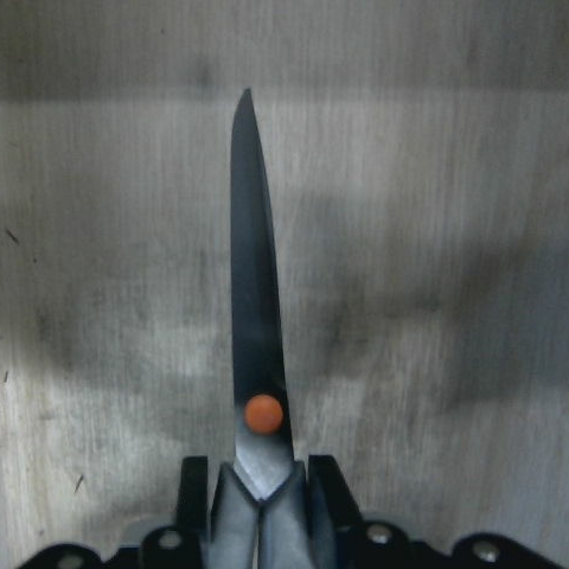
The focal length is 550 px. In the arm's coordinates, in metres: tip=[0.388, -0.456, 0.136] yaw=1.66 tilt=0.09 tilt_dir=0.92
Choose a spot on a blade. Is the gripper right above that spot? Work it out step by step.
Blade: at (256, 298)
Where the gripper would land: (258, 484)
Error right in the image ≈ -0.002 m
Error up in the image ≈ 0.058 m
Image right, in the arm's axes = (cos(yaw), sin(yaw)) = (cos(1.66), sin(1.66)) = (-0.089, 0.996)
Image up, in the arm's axes = (-sin(yaw), cos(yaw)) = (-0.996, -0.089)
Move = error right × image right + error up × image up = -0.002 × (-0.089, 0.996) + 0.058 × (-0.996, -0.089) = (-0.058, -0.007) m
Goal = tip + move = (0.388, -0.456) + (-0.058, -0.007) = (0.330, -0.463) m
Distance to move = √((-0.058)² + (-0.007)²) = 0.058 m
Lined up (within 0.02 m)? 0.058 ≥ 0.02, so no
